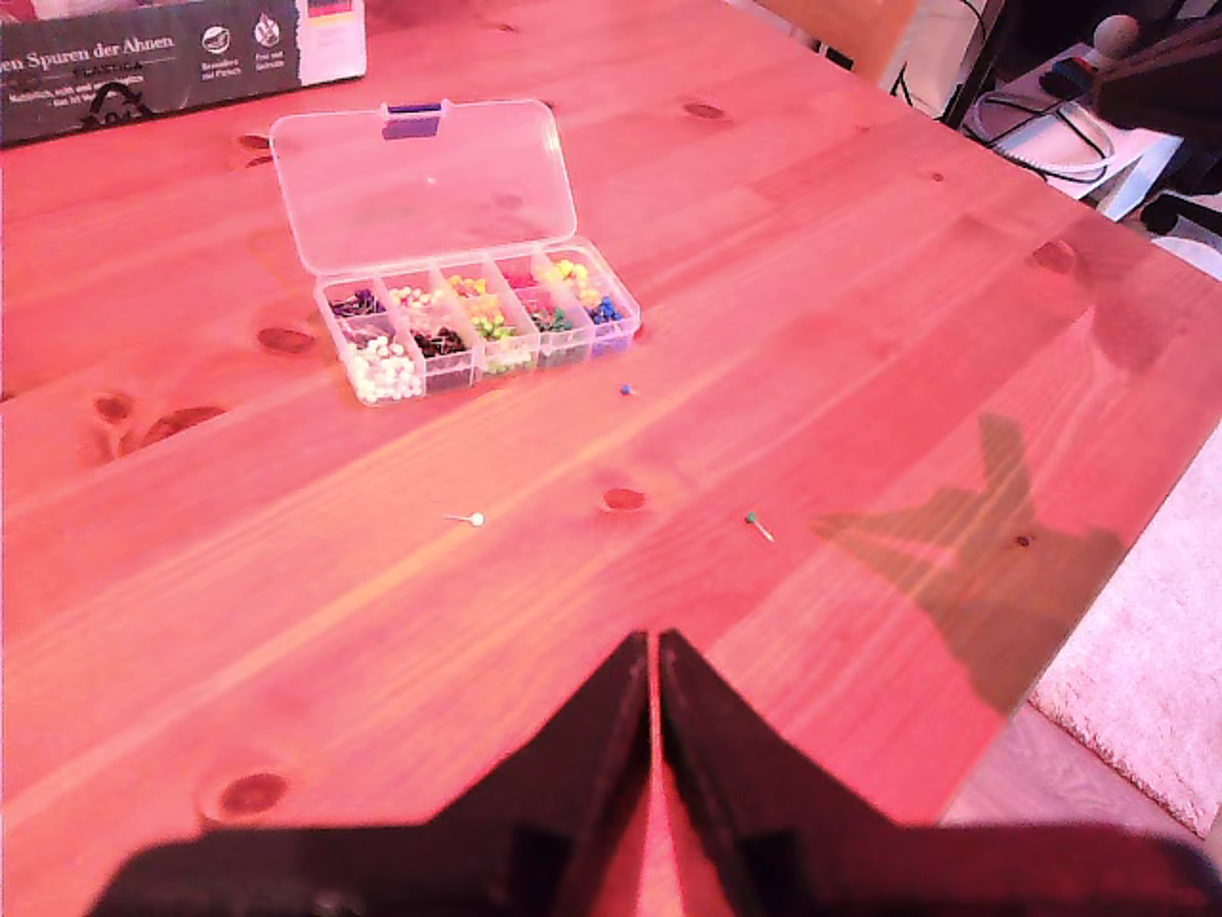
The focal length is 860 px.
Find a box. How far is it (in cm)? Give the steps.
Position in the image: (430, 211)
Edge pixels: (308, 267), (574, 208)
Apparent size = √((574 − 308)² + (267 − 208)²) = 272 px
Actual size ≈ 12.6 cm
Distance from the camera = focal length × actual size / apparent size = 860 × 12.6 / 272 = 39.8 cm
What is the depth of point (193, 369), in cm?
33.1
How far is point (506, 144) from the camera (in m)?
0.41
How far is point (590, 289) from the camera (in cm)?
39.4
